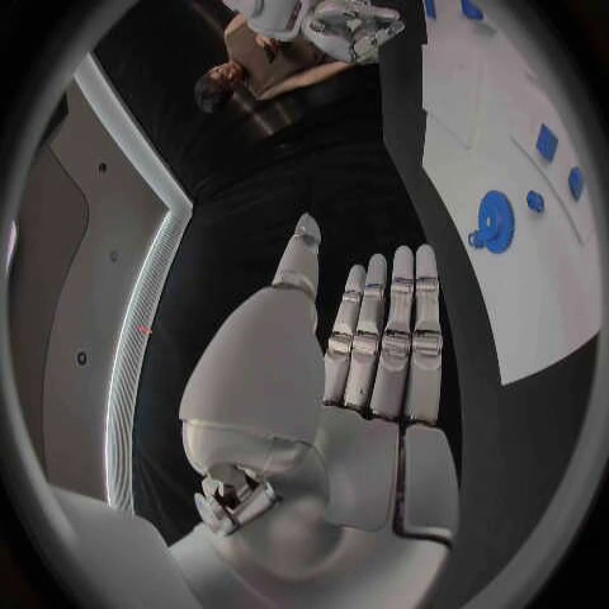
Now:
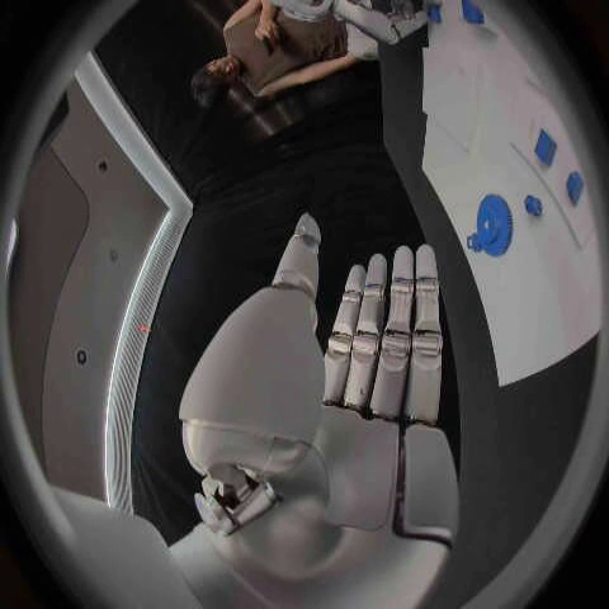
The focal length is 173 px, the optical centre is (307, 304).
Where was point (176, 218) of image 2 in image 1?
[176, 219]
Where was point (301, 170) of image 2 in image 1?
[301, 170]
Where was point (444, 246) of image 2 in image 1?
[445, 244]
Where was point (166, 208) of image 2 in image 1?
[166, 209]
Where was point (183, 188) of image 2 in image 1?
[183, 188]
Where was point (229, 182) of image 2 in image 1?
[228, 182]
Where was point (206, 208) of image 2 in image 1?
[205, 209]
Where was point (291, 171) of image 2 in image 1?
[290, 171]
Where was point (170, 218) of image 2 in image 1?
[170, 219]
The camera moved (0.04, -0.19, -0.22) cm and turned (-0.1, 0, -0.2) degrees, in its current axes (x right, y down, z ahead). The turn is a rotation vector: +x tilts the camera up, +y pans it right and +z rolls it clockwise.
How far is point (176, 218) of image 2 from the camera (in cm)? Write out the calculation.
Same point in image 1: (176, 219)
Lens distortion: too large to triangulate
Depth ≈ 134.2 cm
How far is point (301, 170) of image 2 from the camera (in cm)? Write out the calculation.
Same point in image 1: (301, 170)
Lens distortion: too large to triangulate
Depth ≈ 105.1 cm
